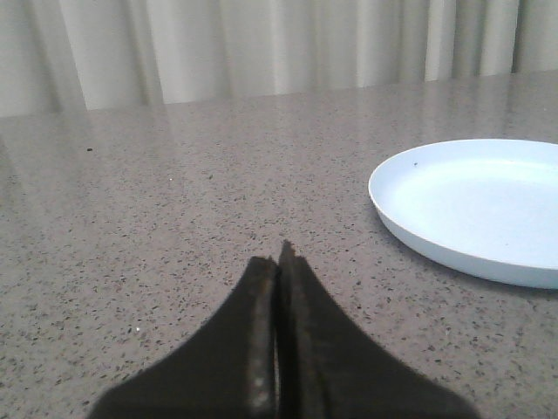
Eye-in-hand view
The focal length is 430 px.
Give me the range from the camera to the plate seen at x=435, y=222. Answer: 0.293 metres
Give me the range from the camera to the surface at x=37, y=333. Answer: 0.227 metres
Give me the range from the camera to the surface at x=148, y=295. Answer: 0.248 metres
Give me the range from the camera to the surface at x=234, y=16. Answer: 0.667 metres
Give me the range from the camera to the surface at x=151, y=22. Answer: 0.657 metres
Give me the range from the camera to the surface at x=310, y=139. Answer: 0.480 metres
